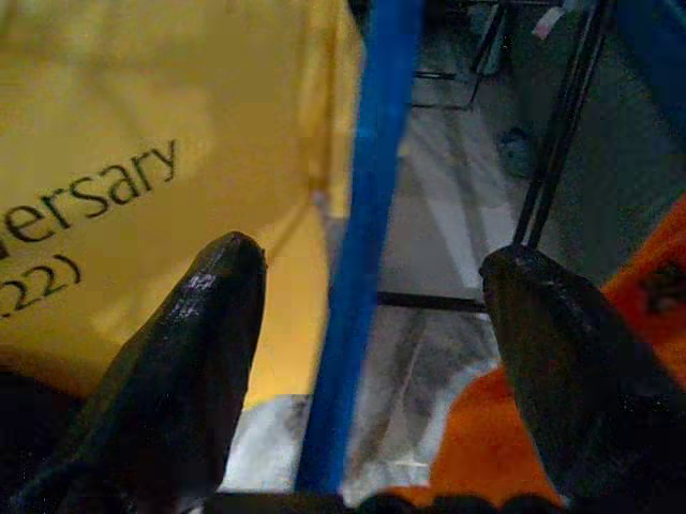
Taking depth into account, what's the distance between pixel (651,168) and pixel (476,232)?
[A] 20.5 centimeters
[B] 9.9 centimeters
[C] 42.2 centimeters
C
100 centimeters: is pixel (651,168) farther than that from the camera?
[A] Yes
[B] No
B
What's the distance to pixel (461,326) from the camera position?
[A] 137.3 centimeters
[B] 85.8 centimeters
B
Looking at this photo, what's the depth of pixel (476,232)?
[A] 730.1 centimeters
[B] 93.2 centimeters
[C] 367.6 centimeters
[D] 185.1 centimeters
B
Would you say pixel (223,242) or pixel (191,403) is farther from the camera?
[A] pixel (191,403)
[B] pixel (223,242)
B
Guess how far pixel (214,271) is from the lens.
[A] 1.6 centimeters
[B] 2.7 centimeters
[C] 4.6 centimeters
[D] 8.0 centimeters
D
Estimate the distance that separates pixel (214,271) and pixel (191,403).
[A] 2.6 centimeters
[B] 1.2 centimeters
A
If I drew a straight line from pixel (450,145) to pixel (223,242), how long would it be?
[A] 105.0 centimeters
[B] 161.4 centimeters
A
